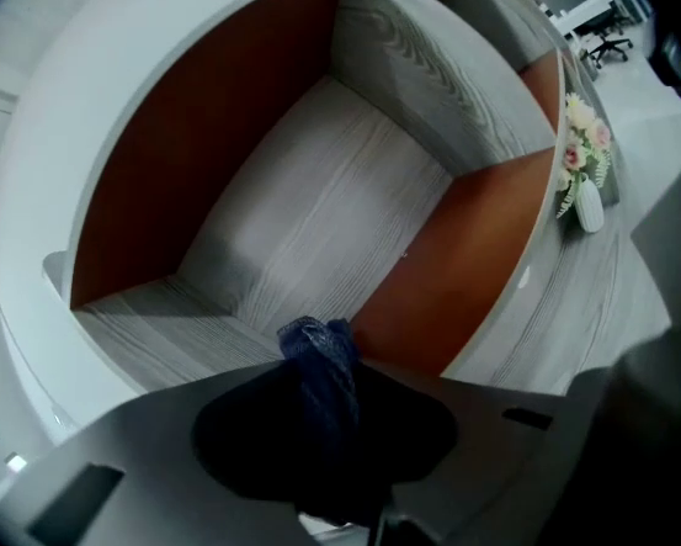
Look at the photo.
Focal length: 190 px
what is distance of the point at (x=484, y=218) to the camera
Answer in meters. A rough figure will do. roughly 0.14m
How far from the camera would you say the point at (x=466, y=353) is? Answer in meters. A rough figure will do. roughly 0.10m
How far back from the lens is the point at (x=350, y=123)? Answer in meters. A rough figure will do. roughly 0.18m
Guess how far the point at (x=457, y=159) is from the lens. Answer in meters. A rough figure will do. roughly 0.18m
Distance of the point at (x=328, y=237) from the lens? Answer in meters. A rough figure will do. roughly 0.20m
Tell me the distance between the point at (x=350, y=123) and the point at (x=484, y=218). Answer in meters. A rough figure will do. roughly 0.17m
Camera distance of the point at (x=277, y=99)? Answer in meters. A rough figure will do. roughly 0.13m
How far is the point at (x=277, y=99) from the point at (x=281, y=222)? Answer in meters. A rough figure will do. roughly 0.13m
